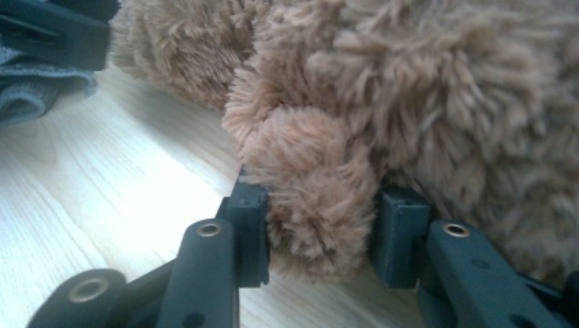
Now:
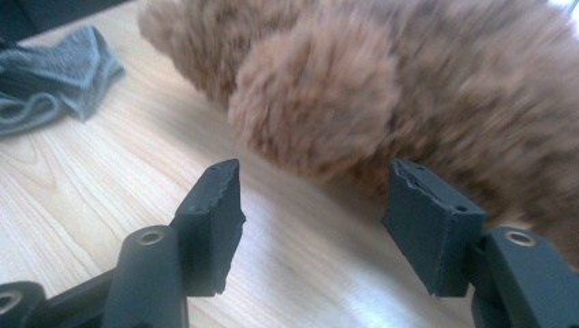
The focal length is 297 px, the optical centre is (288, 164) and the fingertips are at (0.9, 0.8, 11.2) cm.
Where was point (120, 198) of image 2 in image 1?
[125, 171]
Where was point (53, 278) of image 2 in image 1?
[50, 266]
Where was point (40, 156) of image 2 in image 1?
[41, 128]
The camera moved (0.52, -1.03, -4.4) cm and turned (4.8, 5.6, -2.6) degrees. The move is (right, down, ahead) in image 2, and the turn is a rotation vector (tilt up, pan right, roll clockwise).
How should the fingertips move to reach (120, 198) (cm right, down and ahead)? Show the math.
In image 1: (125, 171)
Lens distortion: small
With the camera's turn undone = (125, 171) rotated by (-4.8, -5.6, 2.6) degrees = (83, 189)
Parallax in x = 83 - 120 = -37 px
Pixels from centre = 83 - 288 = -205 px
Depth = (focal length · move right - pixels from centre · move ahead) / parallax = (297 · 0.52 - (-205) · (-4.4)) / (-37) = (154.44 - 902) / (-37) = -747.56 / (-37) = 20.2 cm
Right of the camera = (x - centre x) · depth / focal length = (120 - 288) · 20.2 / 297 = -11.4 cm
Down from the camera = (y - centre y) · depth / focal length = (198 - 164) · 20.2 / 297 = 2.3 cm
Offset = (right, down, depth) - fingertips = (-11.4, 2.3, 20.2) - (0.9, 0.8, 11.2) = (-12.3, 1.5, 9.0) cm
Is that point where the fingertips would close? no
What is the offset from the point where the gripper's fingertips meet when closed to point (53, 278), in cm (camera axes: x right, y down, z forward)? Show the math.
In image 1: (50, 266)
Lens distortion: small
With the camera's turn undone = (50, 266) rotated by (-4.8, -5.6, 2.6) degrees = (-17, 293)
Parallax in x = -17 - 53 = -70 px
Pixels from centre = -17 - 288 = -305 px
Depth = (focal length · move right - pixels from centre · move ahead) / parallax = (297 · 0.52 - (-305) · (-4.4)) / (-70) = (154.44 - 1342) / (-70) = -1187.56 / (-70) = 17.0 cm
Right of the camera = (x - centre x) · depth / focal length = (53 - 288) · 17.0 / 297 = -13.5 cm
Down from the camera = (y - centre y) · depth / focal length = (278 - 164) · 17.0 / 297 = 6.5 cm
Offset = (right, down, depth) - fingertips = (-13.5, 6.5, 17.0) - (0.9, 0.8, 11.2) = (-14.4, 5.7, 5.8) cm
Is that point where the fingertips would close? no
